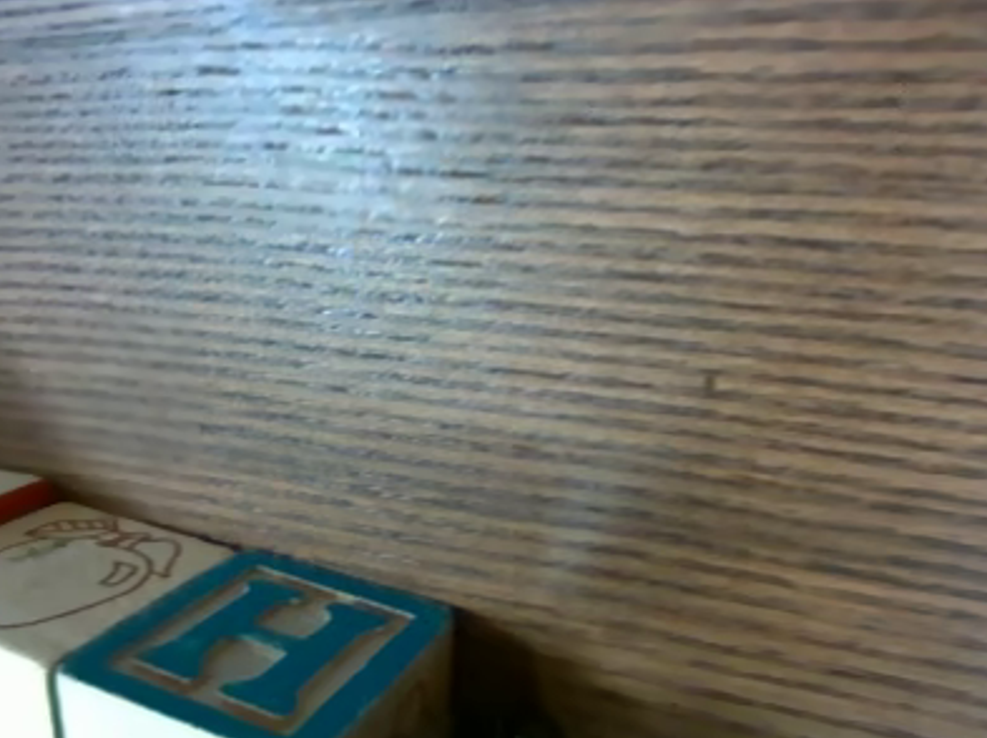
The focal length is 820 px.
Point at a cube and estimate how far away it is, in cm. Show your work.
Location: (254, 699)
Opposite edges: (64, 725), (443, 725)
Size in the image = 443 - 64 = 379 px
Physical size ≈ 3.8 cm
Distance = focal length · physical size / size in the image = 820 · 3.8 / 379 = 8.2 cm
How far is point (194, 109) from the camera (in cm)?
8.8
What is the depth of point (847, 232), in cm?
6.8
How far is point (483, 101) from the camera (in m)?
0.08
